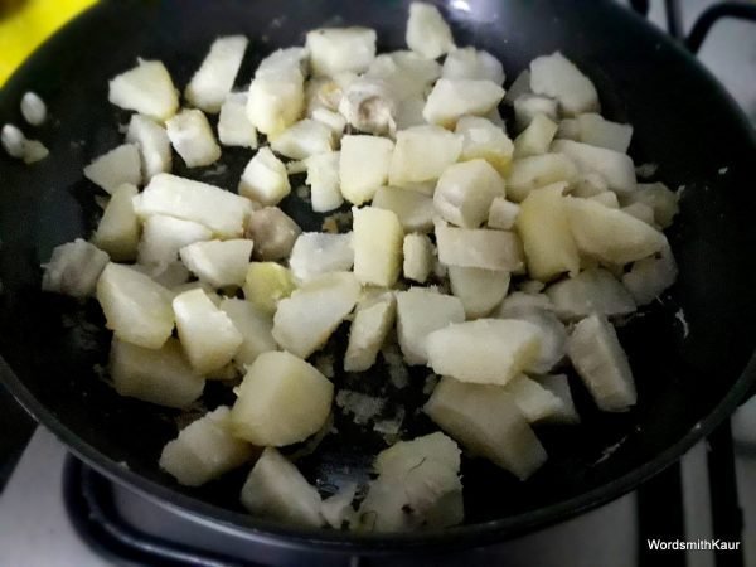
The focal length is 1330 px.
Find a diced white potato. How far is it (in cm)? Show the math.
Pixel: (486, 425)
Endpoints: (435, 388), (542, 464)
Span in pixels = sqrt((542 - 435)^2 + (464 - 388)^2) = 131 px
Actual span: about 4.0 cm
Distance from the camera = focal length * actual span / span in pixels = 1330 * 4.0 / 131 = 40.6 cm
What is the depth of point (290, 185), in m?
0.48
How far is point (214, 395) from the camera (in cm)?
42.7
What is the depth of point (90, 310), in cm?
44.0
